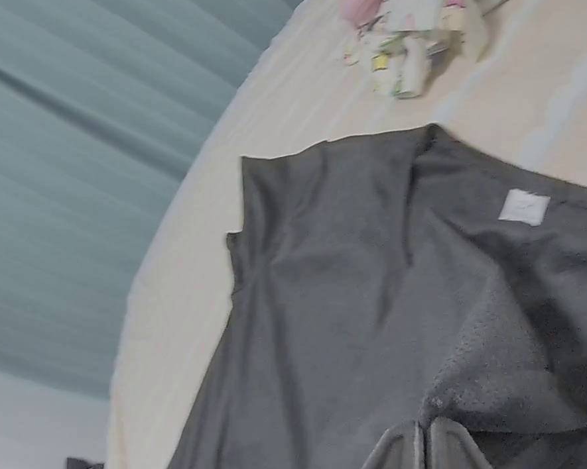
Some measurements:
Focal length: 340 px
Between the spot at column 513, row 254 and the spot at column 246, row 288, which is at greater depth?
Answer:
the spot at column 246, row 288
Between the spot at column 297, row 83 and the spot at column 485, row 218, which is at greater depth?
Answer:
the spot at column 297, row 83
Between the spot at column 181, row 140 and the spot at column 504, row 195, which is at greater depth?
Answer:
the spot at column 181, row 140
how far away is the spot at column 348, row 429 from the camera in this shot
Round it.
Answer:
around 16 centimetres
